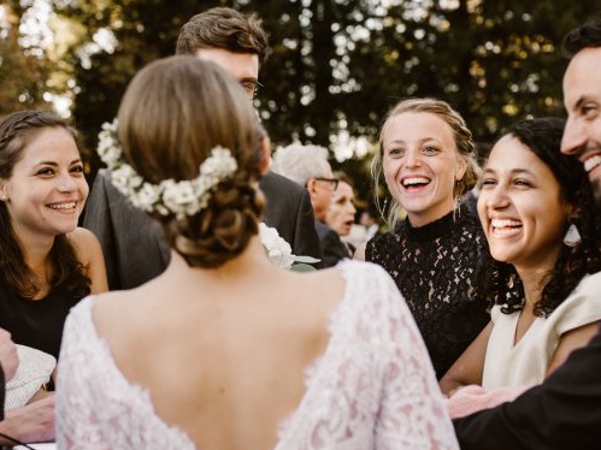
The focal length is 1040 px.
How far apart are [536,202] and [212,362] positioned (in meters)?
1.37

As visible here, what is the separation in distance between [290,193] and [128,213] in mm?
690

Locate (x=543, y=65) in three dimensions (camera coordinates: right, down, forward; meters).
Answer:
(4.06, -2.68, 17.81)

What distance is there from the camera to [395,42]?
1811 cm

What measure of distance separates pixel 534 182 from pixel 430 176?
1148mm

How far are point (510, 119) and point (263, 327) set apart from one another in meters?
16.6

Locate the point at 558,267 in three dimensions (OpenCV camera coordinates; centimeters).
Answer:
(71, 12, 296)

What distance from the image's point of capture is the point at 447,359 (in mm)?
3709

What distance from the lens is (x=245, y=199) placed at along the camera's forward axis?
6.50ft

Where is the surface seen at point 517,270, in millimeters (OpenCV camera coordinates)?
(636, 133, 3124)

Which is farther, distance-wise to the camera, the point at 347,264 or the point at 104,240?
the point at 104,240

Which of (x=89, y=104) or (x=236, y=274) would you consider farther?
(x=89, y=104)

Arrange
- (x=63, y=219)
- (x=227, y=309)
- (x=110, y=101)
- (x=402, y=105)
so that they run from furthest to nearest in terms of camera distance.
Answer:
(x=110, y=101) → (x=402, y=105) → (x=63, y=219) → (x=227, y=309)

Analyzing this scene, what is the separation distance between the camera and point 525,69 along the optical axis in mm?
17721

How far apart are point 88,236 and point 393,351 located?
6.78 feet

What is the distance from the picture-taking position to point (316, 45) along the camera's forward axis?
17939 millimetres

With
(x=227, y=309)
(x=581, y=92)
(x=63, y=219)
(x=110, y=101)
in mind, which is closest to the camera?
(x=227, y=309)

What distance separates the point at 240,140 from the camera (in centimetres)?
197

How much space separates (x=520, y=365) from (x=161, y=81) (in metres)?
1.37

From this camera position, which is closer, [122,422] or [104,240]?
[122,422]

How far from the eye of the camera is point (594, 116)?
102 inches

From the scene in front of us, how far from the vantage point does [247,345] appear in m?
1.95

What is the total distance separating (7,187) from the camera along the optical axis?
11.7ft
